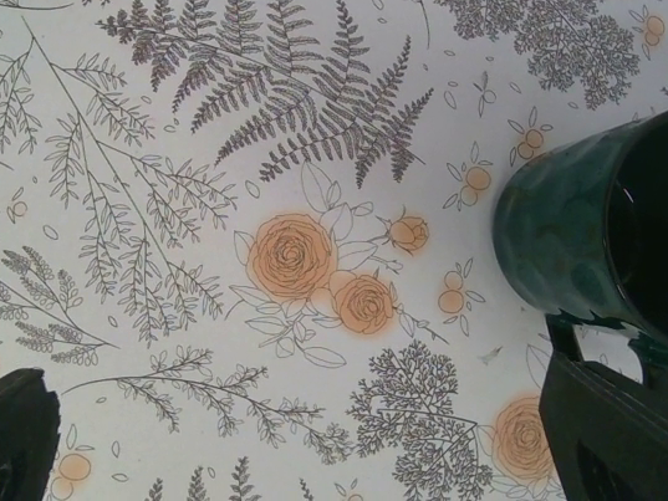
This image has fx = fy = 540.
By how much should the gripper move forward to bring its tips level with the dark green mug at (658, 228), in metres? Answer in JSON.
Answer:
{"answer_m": 0.157}
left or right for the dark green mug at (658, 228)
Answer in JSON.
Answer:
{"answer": "right"}
